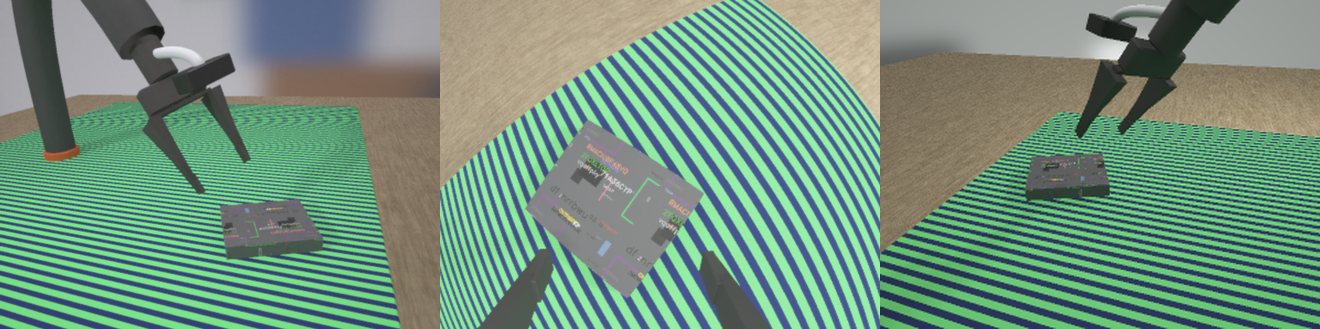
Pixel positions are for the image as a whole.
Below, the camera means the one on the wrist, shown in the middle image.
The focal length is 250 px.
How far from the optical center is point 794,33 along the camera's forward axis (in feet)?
0.894

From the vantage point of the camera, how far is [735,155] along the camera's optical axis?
23.5 centimetres

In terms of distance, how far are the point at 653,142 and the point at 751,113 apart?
4.21 inches

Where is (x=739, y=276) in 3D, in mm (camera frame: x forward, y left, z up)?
(202, -75, -99)

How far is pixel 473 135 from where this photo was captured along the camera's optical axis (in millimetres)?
1114

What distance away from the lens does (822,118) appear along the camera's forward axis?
236 mm

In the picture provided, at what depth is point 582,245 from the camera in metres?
0.203

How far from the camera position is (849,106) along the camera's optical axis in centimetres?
23.7

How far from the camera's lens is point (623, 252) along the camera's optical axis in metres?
0.198

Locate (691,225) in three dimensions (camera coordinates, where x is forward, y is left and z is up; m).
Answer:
(0.220, -0.030, -0.054)

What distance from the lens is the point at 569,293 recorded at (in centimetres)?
21.1

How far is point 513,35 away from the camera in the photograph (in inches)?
51.89

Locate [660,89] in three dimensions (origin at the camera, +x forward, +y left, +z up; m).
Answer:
(0.264, -0.001, 0.082)
